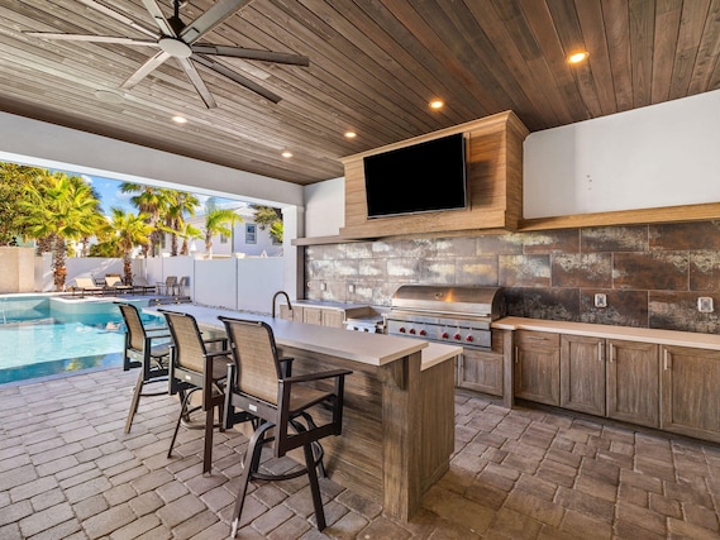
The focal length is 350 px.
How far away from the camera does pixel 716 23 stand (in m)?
2.18

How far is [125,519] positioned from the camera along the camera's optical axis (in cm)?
195

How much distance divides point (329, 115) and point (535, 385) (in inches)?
132

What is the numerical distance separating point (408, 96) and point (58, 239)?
15.8 metres

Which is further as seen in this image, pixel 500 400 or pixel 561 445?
pixel 500 400

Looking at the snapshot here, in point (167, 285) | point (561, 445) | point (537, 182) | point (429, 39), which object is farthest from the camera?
point (167, 285)

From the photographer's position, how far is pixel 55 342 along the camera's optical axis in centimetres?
683

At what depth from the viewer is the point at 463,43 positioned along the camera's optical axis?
2368 mm

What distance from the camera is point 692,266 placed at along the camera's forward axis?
3.13 m

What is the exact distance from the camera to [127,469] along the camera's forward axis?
242 cm

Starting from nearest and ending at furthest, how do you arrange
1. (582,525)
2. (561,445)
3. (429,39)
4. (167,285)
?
(582,525), (429,39), (561,445), (167,285)

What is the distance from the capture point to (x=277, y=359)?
169 centimetres

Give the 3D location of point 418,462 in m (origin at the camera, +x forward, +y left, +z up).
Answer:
(2.02, -0.33, -1.10)

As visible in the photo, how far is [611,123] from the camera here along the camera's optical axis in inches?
140

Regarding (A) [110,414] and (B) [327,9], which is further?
(A) [110,414]

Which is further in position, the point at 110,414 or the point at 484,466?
the point at 110,414

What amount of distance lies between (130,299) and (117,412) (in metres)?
11.0

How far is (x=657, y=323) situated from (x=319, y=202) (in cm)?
485

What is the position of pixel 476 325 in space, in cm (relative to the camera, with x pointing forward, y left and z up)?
(369, -122, -58)

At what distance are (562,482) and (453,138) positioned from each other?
122 inches

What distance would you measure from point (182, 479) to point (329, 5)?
308cm

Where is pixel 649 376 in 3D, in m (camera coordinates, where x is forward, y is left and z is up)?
(2.91, -2.39, -0.88)

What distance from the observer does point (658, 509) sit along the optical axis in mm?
2066
